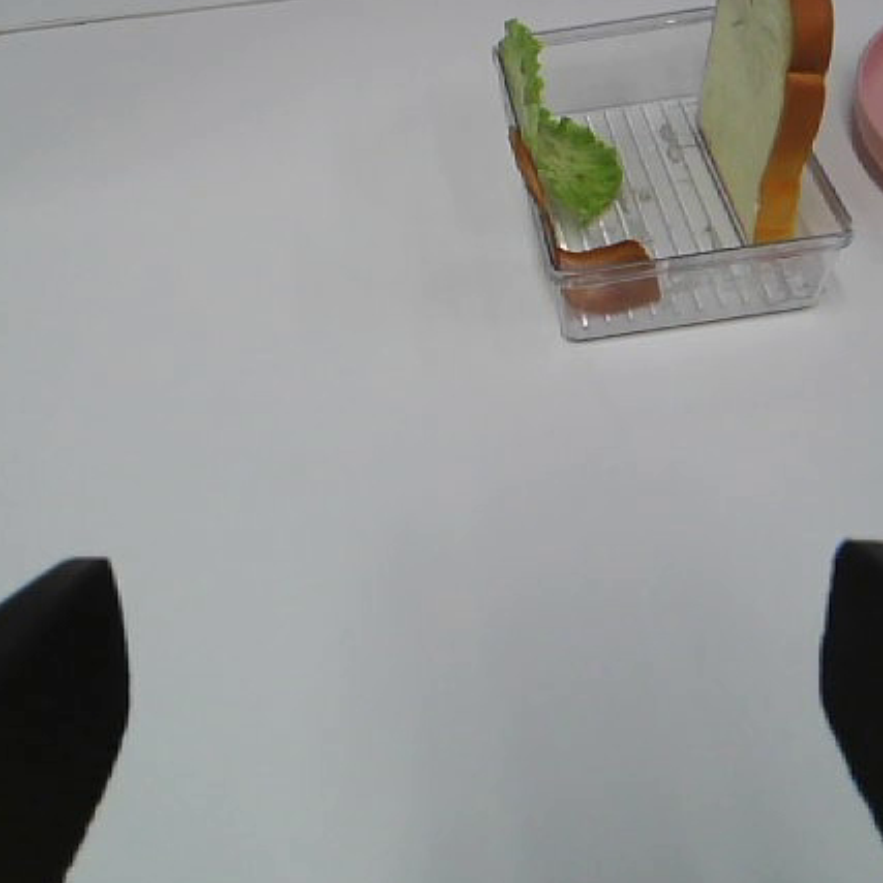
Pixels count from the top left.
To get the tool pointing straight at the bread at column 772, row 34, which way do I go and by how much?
13.7 centimeters right and 4.3 centimeters up, roughly.

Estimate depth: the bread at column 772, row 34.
Its depth is about 44.5 centimeters.

